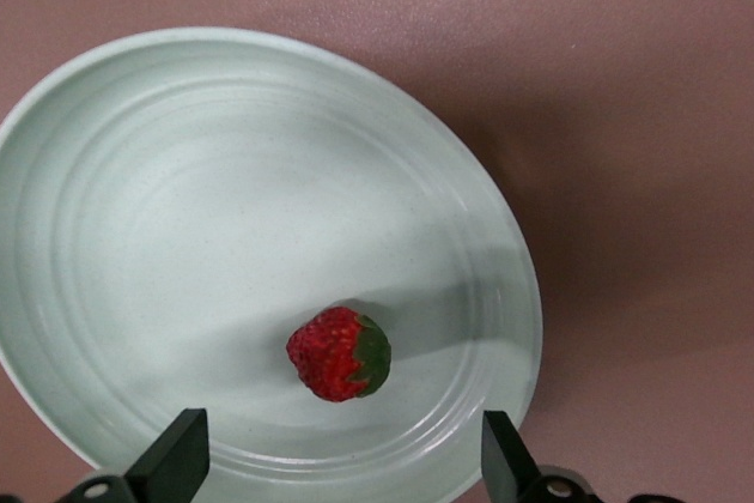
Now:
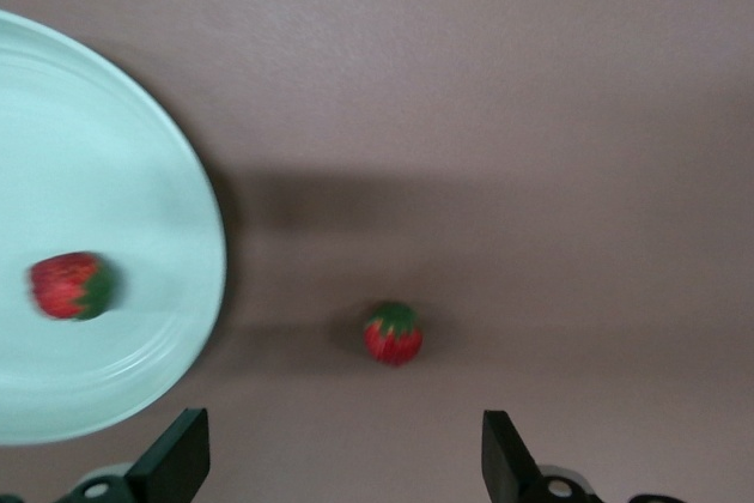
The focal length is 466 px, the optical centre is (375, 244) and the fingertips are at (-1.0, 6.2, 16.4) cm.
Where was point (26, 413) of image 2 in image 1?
[348, 500]
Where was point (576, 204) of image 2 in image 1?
out of view
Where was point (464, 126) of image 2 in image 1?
out of view
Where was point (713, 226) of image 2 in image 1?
out of view
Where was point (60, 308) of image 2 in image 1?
[340, 388]
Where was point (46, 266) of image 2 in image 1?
[304, 341]
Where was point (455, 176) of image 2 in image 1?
out of view
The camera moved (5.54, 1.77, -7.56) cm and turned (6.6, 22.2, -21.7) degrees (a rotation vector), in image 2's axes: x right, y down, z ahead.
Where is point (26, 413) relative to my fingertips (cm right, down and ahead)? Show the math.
In image 1: (348, 500)
Lens distortion: small
Corrected for the turn = (348, 500) rotated by (-6.6, -22.2, 21.7) degrees = (12, 548)
Parallax in y = 548 - 413 = 135 px
Pixels from centre = 548 - 244 = 304 px
Depth = (focal length * move down - pixels from centre * move ahead) / parallax = (466 * 1.77 - 304 * (-7.56)) / 135 = (824.82 - (-2298.24)) / 135 = 3123.06 / 135 = 23.1 cm
Right of the camera: about -17.5 cm
Down from the camera: about 8.5 cm
From the fingertips = (right, down, depth) - fingertips = (-17.5, 8.5, 23.1) - (-1.0, 6.2, 16.4) = (-16.5, 2.3, 6.7) cm
Between the fingers? no
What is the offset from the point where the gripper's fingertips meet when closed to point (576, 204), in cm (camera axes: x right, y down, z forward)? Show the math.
In image 1: out of view, so can't triangulate
Estimated depth: about 25.6 cm
Right of the camera = (x - centre x) * depth / focal length = (576 - 375) * 25.6 / 466 = 11.0 cm
Down from the camera = (y - centre y) * depth / focal length = (204 - 244) * 25.6 / 466 = -2.2 cm
From the fingertips = (right, down, depth) - fingertips = (11.0, -2.2, 25.6) - (-1.0, 6.2, 16.4) = (12.0, -8.4, 9.2) cm
Between the fingers? no
